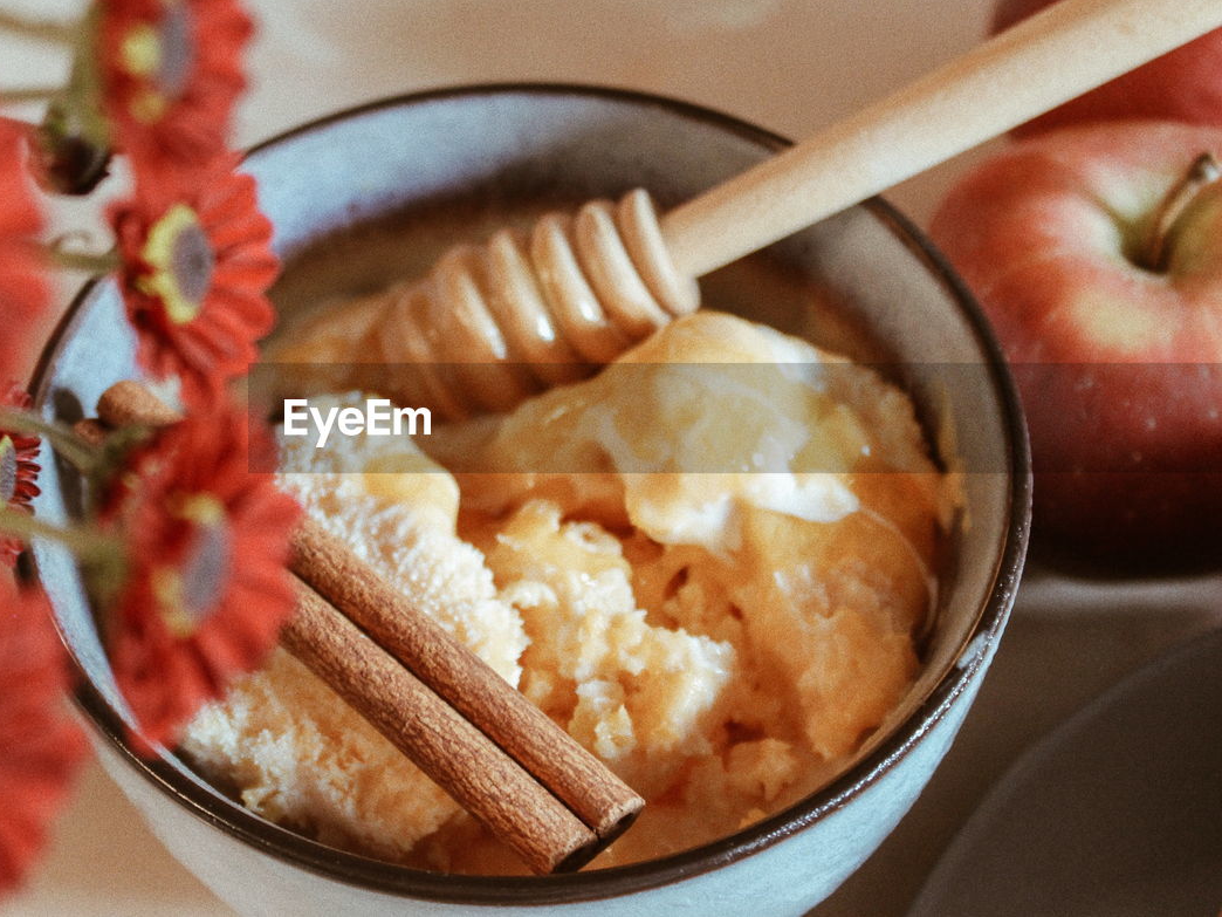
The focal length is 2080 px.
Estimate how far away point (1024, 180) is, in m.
0.368
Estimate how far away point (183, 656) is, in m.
0.197
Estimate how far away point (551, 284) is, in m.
0.348
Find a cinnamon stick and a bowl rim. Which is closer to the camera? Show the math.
Cinnamon stick: pixel (436, 696), depth ≈ 29.0 cm
Bowl rim: pixel (697, 854), depth ≈ 25.7 cm
Depths: 25.7 < 29.0
Closer to the camera: bowl rim
